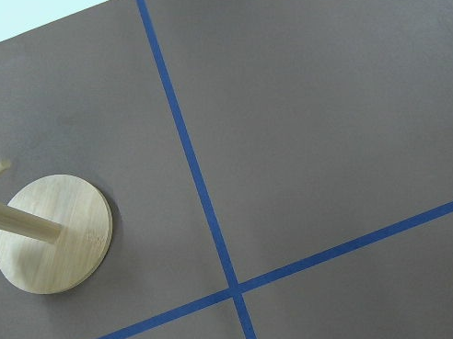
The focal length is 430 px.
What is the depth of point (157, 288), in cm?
43.8
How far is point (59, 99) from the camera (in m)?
0.51
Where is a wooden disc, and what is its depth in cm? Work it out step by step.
Position in the image: (39, 266)
Edges: (29, 291), (78, 178)
Size in the image = √((78 − 29)² + (291 − 178)²) = 123 px
True size ≈ 12.6 cm
Depth = focal length × true size ÷ size in the image = 430 × 12.6 ÷ 123 = 44.0 cm
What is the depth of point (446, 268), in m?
0.42
